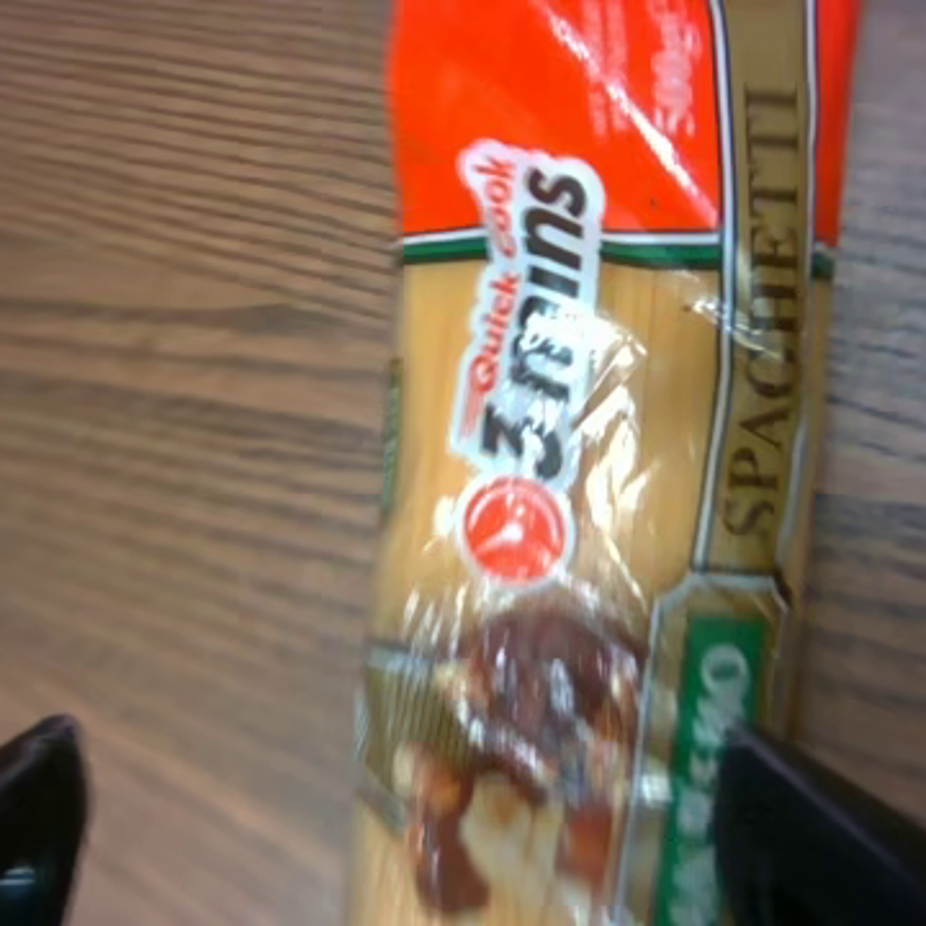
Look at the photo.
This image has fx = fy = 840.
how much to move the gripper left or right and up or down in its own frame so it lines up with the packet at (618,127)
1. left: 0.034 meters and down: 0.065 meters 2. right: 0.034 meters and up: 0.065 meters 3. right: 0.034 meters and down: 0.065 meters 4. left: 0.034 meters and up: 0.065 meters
2.

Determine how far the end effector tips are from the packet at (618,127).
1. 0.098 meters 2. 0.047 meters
1.

